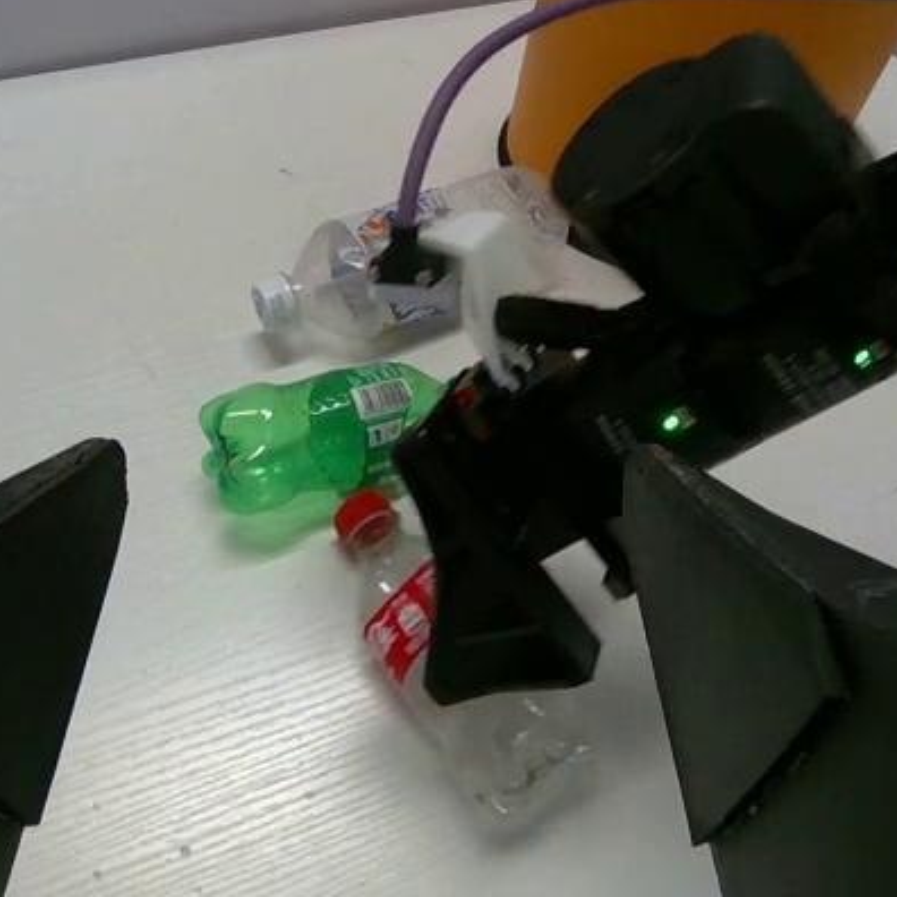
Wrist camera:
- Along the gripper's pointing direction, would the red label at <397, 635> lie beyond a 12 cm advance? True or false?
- False.
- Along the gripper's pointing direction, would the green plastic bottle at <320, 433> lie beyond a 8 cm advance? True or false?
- True.
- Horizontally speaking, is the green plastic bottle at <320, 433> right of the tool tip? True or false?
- False.
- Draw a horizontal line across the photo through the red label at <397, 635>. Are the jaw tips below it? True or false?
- False.
